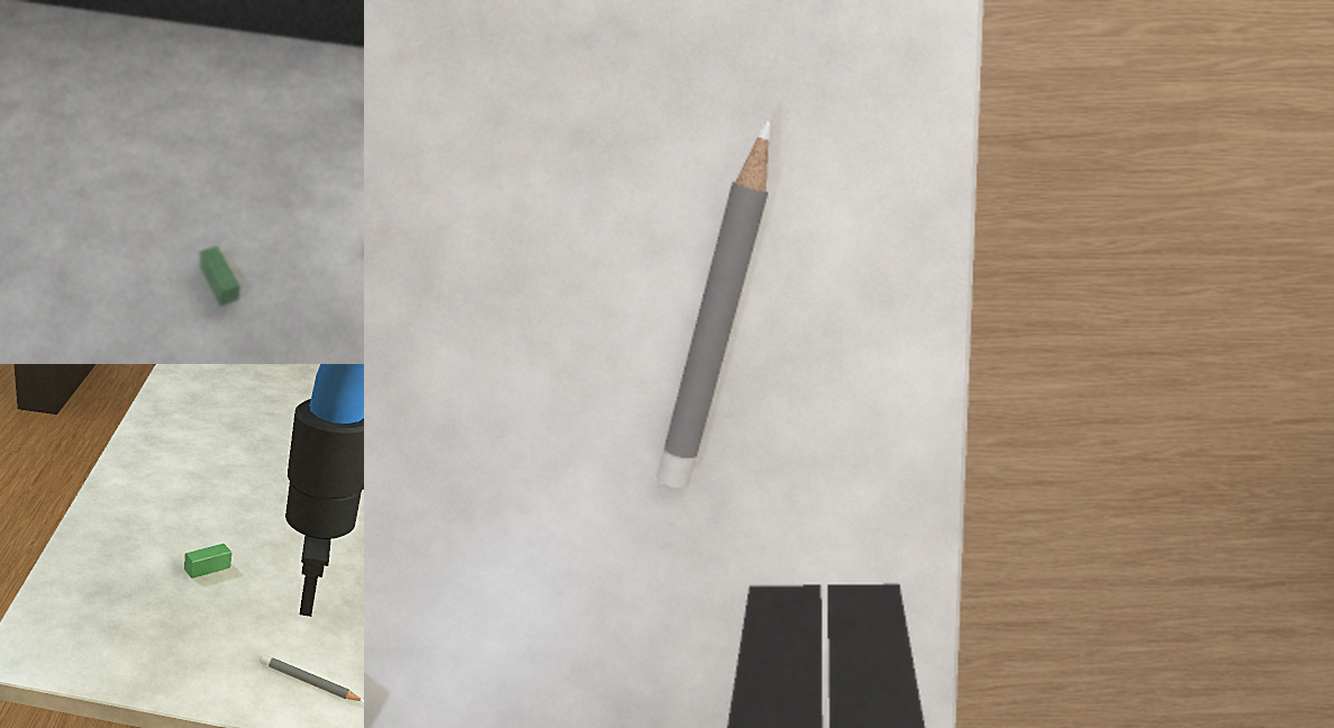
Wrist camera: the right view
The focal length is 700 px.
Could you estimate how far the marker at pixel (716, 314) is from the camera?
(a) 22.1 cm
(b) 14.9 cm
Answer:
a
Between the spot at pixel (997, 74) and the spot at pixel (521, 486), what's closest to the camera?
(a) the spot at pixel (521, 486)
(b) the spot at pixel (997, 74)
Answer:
a
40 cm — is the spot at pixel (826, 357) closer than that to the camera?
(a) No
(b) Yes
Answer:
b
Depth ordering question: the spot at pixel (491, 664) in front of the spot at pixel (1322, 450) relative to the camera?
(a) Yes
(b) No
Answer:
a
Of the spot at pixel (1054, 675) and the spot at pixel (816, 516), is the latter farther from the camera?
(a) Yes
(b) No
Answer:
b
